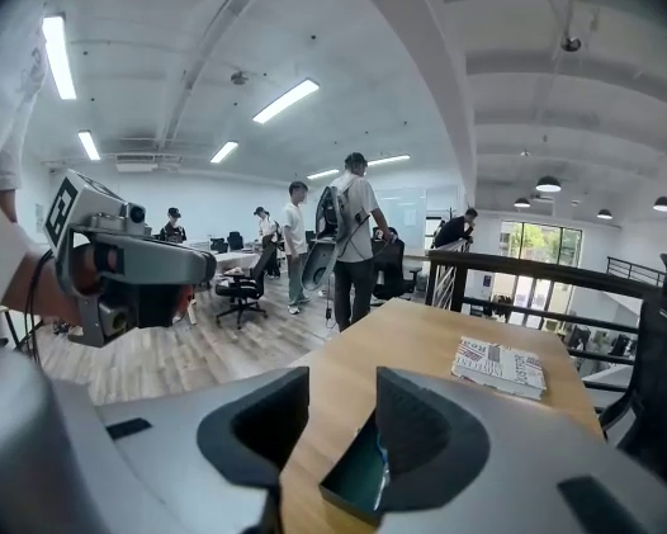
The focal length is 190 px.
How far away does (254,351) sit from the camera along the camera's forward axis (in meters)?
1.66

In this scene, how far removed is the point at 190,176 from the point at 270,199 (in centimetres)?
241.8

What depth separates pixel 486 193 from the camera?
17.506ft

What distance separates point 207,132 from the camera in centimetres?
344.7

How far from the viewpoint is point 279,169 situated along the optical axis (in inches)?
230.57

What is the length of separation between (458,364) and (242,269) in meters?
2.79

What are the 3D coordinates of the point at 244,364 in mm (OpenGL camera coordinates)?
(-788, -845, -1474)

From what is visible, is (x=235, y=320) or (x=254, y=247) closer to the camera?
(x=235, y=320)

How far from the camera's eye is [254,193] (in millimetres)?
5358

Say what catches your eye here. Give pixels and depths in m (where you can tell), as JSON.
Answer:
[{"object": "printed leaflet", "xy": [502, 367], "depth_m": 0.355}, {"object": "box", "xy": [353, 475]}]

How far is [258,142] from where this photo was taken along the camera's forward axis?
14.384ft

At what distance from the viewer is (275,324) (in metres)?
2.22

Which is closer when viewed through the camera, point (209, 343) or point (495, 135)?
point (209, 343)

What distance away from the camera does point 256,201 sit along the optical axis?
5.47 m

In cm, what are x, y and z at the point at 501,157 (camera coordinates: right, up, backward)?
(450.9, 303.3, -373.9)

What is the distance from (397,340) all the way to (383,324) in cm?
12.0

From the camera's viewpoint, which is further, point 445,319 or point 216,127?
point 216,127

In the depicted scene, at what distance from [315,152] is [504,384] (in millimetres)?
6316
